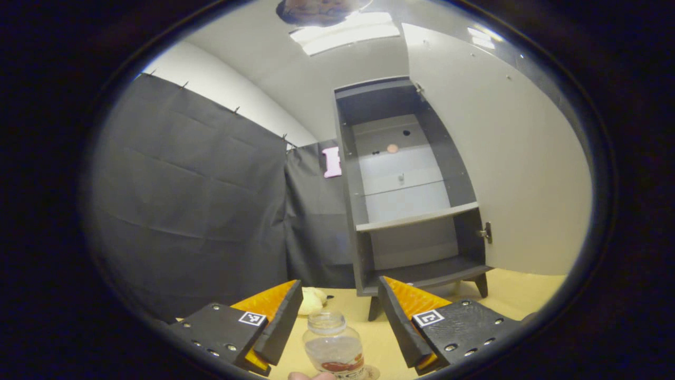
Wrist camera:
100mm — is the spot at <420, 227> closer than that to the camera? Reply YES or NO.
Answer: NO
Tell me how far it is between the spot at <443, 101> and the spot at <314, 170>.
Answer: 614mm
Depth reading at the spot at <266, 163>?
Answer: 753mm
